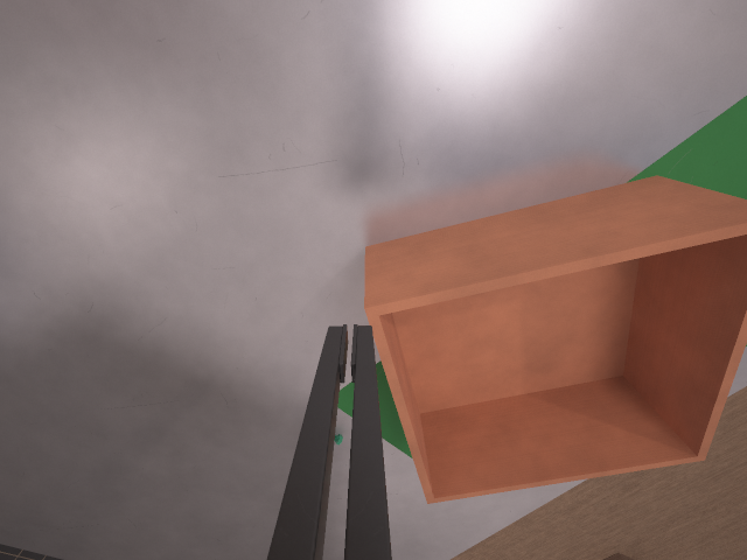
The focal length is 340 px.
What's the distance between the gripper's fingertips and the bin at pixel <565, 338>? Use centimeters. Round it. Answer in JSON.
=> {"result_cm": 25}
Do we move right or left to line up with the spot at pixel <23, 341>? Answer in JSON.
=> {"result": "left"}
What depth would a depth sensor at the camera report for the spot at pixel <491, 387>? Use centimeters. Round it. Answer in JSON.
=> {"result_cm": 34}
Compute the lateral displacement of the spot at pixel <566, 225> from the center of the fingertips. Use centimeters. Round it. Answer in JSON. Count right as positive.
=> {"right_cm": 13}
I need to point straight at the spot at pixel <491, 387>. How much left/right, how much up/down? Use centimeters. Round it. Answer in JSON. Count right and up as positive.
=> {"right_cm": 13, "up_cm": -17}
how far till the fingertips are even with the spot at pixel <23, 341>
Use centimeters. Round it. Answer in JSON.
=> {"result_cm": 13}
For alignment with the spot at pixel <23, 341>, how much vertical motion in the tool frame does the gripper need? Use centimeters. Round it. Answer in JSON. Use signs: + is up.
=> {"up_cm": -11}
